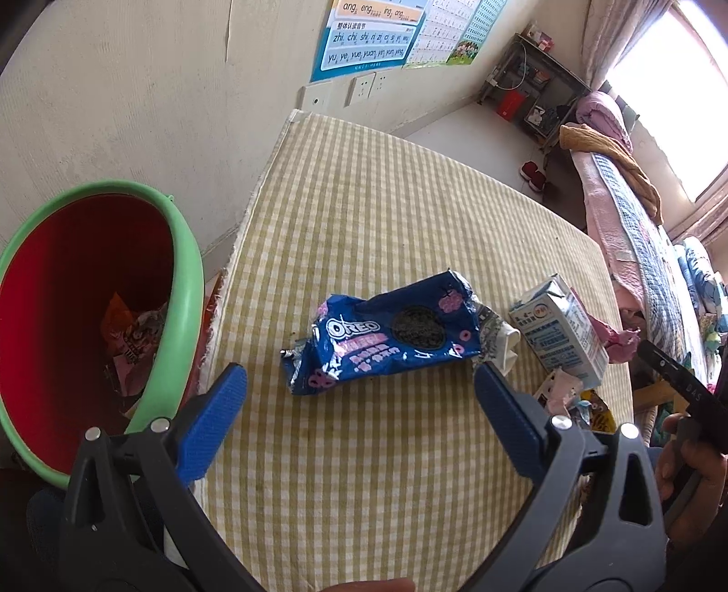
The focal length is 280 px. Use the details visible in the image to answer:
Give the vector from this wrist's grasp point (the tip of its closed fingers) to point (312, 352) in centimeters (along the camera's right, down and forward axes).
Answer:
(-2.3, -0.3, -0.1)

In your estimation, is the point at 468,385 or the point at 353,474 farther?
the point at 468,385

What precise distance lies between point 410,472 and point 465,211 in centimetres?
25.2

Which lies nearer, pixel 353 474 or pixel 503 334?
pixel 353 474

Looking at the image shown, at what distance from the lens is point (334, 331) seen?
0.490 ft

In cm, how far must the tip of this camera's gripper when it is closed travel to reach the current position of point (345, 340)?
2.4

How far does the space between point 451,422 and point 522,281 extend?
17.1 cm

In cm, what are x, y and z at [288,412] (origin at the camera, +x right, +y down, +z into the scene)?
(-4.5, 7.7, 15.4)

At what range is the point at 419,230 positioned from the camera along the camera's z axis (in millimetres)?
249

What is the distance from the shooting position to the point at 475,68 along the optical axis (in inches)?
45.15

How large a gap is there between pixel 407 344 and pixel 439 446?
82 millimetres

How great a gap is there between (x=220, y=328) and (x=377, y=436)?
122mm

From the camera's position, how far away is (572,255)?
1.072ft

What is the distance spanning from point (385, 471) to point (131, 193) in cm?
28.1

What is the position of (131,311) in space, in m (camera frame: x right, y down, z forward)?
(-0.276, 0.031, 0.250)

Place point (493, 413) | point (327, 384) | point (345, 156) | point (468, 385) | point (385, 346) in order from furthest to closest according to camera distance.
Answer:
point (345, 156)
point (468, 385)
point (385, 346)
point (327, 384)
point (493, 413)

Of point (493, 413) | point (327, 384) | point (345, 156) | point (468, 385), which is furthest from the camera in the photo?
point (345, 156)

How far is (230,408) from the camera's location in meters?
0.090

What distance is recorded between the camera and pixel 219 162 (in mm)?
415

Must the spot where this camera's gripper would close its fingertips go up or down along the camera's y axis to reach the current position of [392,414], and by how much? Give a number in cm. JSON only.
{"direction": "down", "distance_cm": 5.0}

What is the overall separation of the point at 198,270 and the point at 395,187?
0.649ft

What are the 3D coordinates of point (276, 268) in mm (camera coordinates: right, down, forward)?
(-61, -12, 194)

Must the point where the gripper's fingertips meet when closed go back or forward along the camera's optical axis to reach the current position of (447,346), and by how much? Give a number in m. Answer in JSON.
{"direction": "forward", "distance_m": 0.036}

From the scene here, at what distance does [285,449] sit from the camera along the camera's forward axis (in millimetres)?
142

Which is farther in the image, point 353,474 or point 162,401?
point 353,474

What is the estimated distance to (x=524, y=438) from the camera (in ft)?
0.215

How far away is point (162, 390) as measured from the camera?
0.103 meters
